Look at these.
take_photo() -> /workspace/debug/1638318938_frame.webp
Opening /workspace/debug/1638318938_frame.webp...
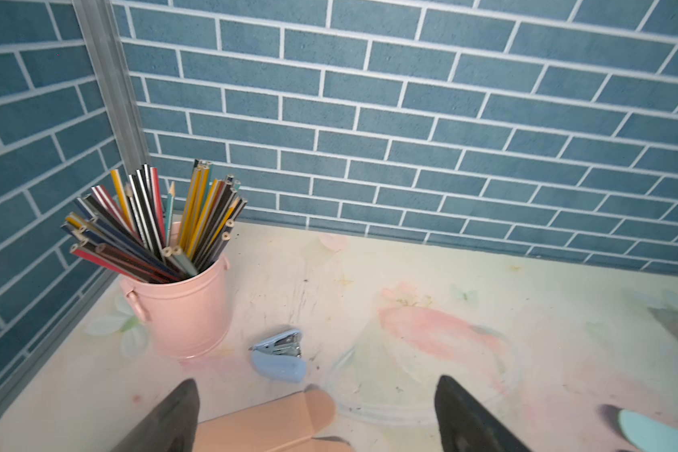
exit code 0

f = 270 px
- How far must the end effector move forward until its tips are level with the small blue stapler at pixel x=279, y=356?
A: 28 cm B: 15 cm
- B: 15 cm
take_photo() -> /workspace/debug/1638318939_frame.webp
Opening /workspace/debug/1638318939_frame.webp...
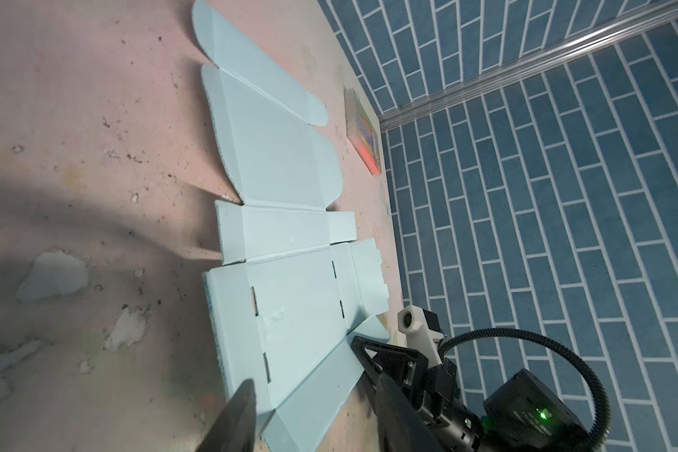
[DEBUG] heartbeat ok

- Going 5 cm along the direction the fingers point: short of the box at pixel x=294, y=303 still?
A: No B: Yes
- B: Yes
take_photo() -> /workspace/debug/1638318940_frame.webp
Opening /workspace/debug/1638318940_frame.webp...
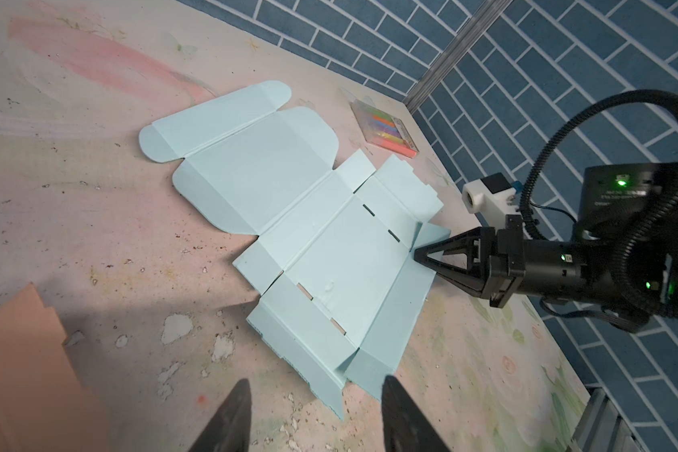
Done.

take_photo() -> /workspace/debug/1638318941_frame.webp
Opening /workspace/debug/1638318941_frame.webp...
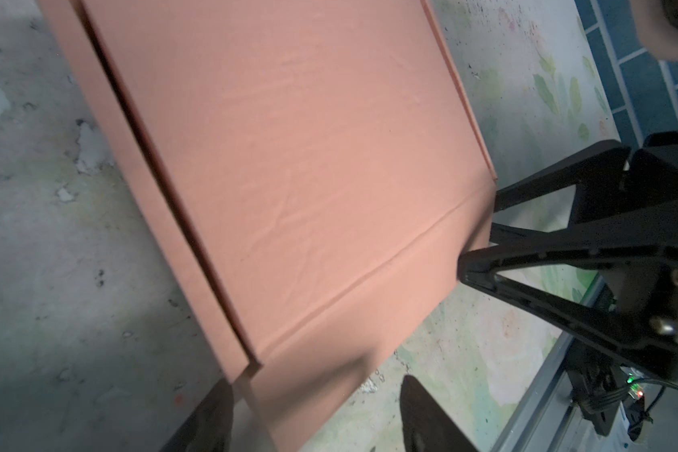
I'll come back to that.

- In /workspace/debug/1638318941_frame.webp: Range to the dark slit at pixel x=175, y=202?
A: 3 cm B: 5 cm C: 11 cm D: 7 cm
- D: 7 cm
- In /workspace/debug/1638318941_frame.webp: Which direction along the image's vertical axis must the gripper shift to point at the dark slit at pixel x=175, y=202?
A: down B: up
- B: up
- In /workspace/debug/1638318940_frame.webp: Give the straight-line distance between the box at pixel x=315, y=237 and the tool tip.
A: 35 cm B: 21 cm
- B: 21 cm
